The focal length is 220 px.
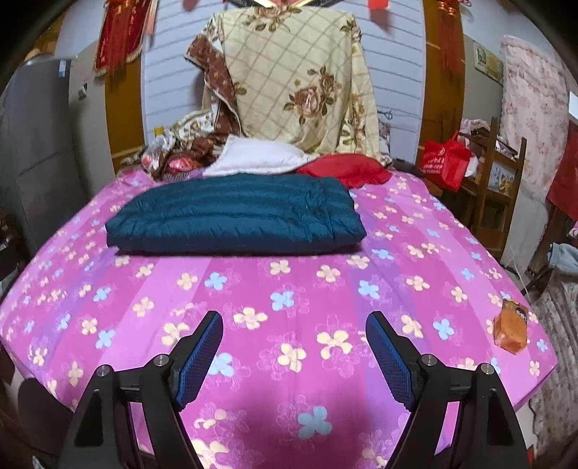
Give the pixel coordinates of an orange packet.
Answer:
[511, 327]

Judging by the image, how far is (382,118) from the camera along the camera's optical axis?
105.5cm

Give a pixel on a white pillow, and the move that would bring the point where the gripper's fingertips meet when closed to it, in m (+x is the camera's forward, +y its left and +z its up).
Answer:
[253,157], offset (0.669, 0.147, 0.419)

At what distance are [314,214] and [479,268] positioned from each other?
41.8cm

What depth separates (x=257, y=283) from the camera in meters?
0.353

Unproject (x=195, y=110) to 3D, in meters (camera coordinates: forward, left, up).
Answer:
(1.018, 0.562, 0.860)

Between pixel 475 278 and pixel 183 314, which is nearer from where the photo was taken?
pixel 183 314

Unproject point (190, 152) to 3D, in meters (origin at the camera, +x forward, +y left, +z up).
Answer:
(0.923, 0.490, 0.508)

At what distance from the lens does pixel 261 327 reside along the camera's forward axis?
285mm

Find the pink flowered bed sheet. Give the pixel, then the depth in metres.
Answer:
(289, 281), 0.358 metres

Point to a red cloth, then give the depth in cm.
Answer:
(347,168), 74.4 cm

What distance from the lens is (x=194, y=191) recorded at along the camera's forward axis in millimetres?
445

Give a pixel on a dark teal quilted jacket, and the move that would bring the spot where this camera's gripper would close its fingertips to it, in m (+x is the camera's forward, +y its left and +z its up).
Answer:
(235,218), offset (0.251, 0.099, 0.102)

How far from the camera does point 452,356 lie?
23.0 cm

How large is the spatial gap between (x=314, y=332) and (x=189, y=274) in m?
0.236

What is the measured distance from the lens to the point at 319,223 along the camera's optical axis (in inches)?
15.56

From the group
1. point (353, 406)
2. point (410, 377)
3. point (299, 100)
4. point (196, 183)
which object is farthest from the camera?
point (299, 100)

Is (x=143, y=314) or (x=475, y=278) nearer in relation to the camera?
(x=143, y=314)

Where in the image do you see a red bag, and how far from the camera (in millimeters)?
(446, 162), 924 millimeters

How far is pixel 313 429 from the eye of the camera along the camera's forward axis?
6.95 inches

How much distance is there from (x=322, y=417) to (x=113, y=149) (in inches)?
70.77

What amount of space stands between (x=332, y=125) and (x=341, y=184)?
2.339ft

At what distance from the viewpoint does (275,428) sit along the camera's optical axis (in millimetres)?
177
